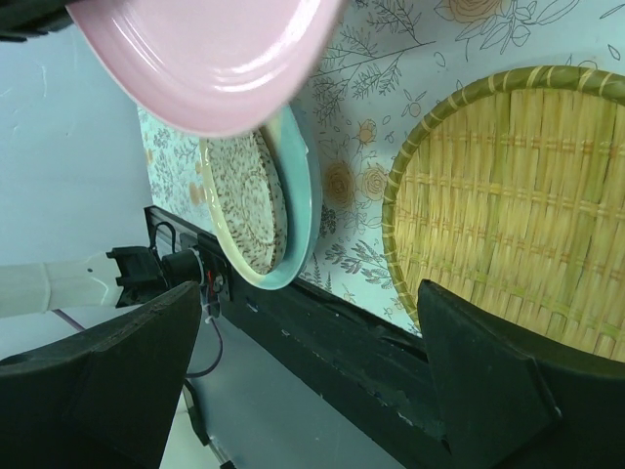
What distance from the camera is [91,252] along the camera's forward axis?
820mm

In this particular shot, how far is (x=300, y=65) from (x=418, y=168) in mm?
127

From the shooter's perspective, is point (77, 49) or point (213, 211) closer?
point (213, 211)

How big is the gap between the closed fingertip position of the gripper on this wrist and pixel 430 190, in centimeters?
12.8

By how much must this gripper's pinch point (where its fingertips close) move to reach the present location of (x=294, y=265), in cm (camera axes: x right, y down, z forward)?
(-1.4, 0.3, 17.5)

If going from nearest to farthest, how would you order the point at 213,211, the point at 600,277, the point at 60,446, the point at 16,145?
the point at 60,446
the point at 600,277
the point at 213,211
the point at 16,145

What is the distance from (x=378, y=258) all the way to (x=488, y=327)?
0.22 metres

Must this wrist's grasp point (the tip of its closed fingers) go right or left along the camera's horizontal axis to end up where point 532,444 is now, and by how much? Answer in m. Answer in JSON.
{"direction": "right", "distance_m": 0.042}

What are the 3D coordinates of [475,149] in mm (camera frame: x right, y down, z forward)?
(90, -50, 211)

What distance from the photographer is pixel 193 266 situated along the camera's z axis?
611mm

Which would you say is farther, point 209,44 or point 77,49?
point 77,49

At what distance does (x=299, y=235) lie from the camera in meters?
0.31

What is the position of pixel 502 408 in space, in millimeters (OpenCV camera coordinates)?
(41, 36, 81)

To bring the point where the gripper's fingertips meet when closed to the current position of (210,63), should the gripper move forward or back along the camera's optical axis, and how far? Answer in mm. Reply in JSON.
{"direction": "forward", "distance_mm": 40}

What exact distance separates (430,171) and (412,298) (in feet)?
0.29

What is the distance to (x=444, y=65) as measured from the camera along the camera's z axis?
230mm

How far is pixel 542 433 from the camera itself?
67 millimetres

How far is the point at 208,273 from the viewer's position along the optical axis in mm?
621

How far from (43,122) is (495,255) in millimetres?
817

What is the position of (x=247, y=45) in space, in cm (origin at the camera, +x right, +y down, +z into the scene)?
(-2.9, -8.7, 17.2)

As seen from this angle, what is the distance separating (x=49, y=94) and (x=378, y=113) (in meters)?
0.71

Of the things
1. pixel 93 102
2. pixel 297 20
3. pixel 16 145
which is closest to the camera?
pixel 297 20

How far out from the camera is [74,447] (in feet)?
0.23

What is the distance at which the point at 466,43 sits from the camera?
0.709 feet

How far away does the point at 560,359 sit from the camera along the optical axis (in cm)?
7.3

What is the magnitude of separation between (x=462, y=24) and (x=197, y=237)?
523mm

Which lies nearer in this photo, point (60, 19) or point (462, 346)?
point (462, 346)
